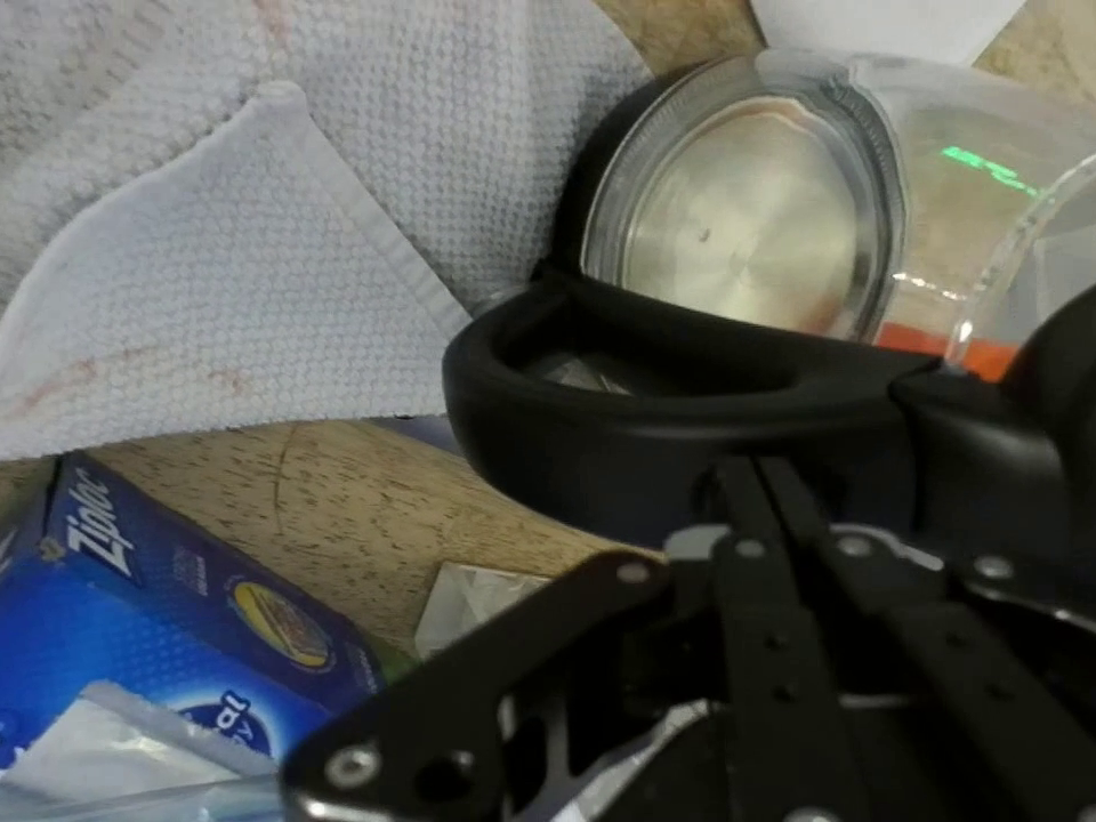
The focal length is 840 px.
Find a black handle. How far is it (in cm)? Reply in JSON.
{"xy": [601, 454], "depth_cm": 18.1}
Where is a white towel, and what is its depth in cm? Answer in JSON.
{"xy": [316, 146], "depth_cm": 24.5}
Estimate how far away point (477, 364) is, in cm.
21.3
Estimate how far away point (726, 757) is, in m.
0.087
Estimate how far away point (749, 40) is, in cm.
32.8
